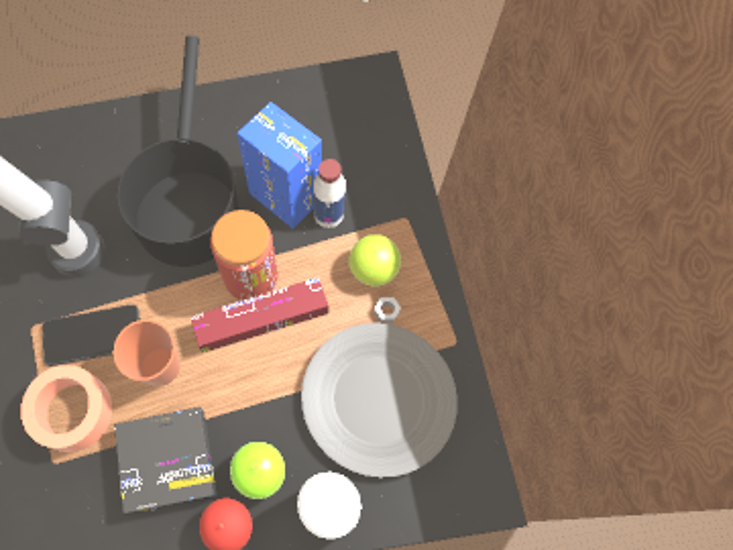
I need to know: is the box at (259,314) over 40 centimetres from the camera? Reply YES or NO. YES
From the camera's point of view, is the point at (328,182) more than 64 centimetres away? Reply YES or NO. YES
What's the 3D distance the point at (190,483) to the phone at (84,335) (centimetres)? A rough figure will do. 27
Tell me which of the can at (328,506) and the point at (165,51) sits nearer to the lens. can at (328,506)
Where along the depth axis is the phone at (84,335), counting from the camera (centimetres)? A rough figure will do. 94
Give me the range from the camera to the point at (292,304). Give it in centimetres. A rough figure will do. 95
Along the viewing direction, how far away is the point at (190,483) (centimetres)? A rough figure will do. 85
Need depth of the point at (424,426) from the camera. Give it in centimetres. A rough figure will do. 93
